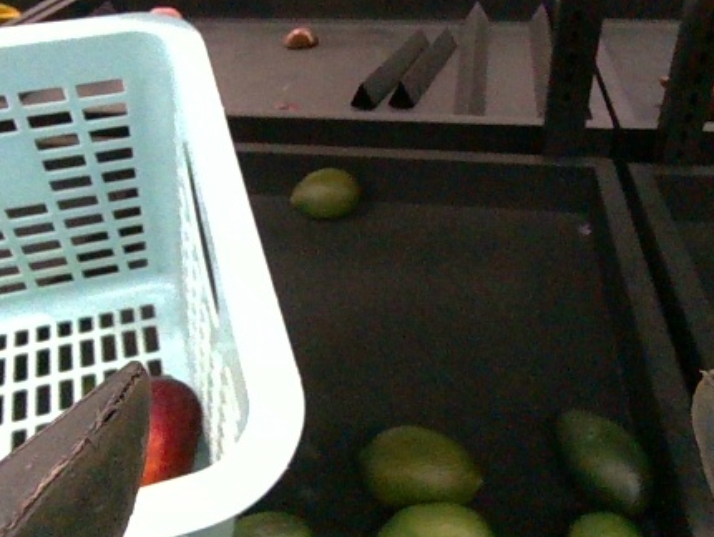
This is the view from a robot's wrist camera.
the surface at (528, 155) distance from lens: 86 centimeters
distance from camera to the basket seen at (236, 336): 24 centimeters
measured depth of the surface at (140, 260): 47 centimeters
